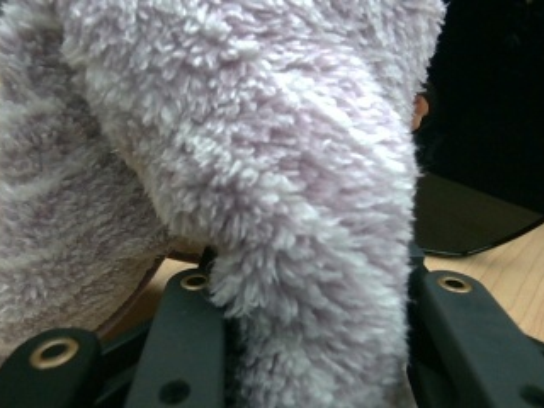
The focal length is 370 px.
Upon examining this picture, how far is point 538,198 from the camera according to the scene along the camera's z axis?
186mm

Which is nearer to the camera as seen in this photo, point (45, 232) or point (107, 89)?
point (107, 89)

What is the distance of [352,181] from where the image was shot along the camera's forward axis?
6.2 cm

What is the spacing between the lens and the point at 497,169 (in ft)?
0.613

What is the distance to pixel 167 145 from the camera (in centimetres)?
6.5

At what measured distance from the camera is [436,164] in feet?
0.641

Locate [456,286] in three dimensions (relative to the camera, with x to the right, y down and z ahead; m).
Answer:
(0.037, 0.017, 0.074)

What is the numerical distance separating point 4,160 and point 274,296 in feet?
0.213

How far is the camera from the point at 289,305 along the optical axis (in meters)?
0.063

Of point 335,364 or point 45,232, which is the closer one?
point 335,364

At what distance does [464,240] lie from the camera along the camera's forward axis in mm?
206

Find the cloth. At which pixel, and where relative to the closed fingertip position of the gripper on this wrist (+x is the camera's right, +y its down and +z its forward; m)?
[247,170], offset (-0.012, -0.013, -0.053)

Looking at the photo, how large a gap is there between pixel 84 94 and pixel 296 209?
0.047 metres

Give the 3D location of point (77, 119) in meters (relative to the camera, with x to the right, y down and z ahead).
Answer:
(-0.040, -0.017, 0.075)

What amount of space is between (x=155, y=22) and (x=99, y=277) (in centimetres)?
6.5

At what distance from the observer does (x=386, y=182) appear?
63 mm

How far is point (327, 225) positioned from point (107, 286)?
0.067m

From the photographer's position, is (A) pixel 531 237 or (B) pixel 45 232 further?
(A) pixel 531 237
